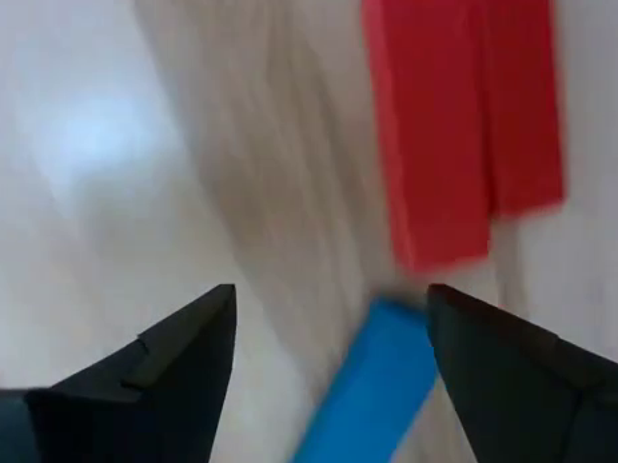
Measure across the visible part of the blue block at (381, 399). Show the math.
Actual size ≈ 3.4 cm
Edge pixels: (336, 376), (414, 417)
Size in pixels = √((414 − 336)² + (417 − 376)²) = 88 px
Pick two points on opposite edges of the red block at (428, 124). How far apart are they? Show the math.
Actual size ≈ 3.1 cm
Edge pixels: (379, 131), (484, 118)
Size in pixels = √((484 − 379)² + (131 − 118)²) = 106 px
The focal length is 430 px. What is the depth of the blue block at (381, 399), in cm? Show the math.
Distance from the camera = focal length × actual size ÷ size in pixels = 430 × 3.4 ÷ 88 = 16.6 cm
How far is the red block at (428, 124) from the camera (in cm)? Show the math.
Distance from the camera = focal length × actual size ÷ size in pixels = 430 × 3.1 ÷ 106 = 12.6 cm
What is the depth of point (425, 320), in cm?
9.9
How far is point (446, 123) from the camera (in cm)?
12.7
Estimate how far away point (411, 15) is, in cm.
11.7
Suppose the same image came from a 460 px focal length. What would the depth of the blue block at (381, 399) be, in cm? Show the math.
Distance from the camera = focal length × actual size ÷ size in pixels = 460 × 3.4 ÷ 88 = 17.8 cm
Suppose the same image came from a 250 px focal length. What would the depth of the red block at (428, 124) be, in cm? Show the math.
Distance from the camera = focal length × actual size ÷ size in pixels = 250 × 3.1 ÷ 106 = 7.3 cm
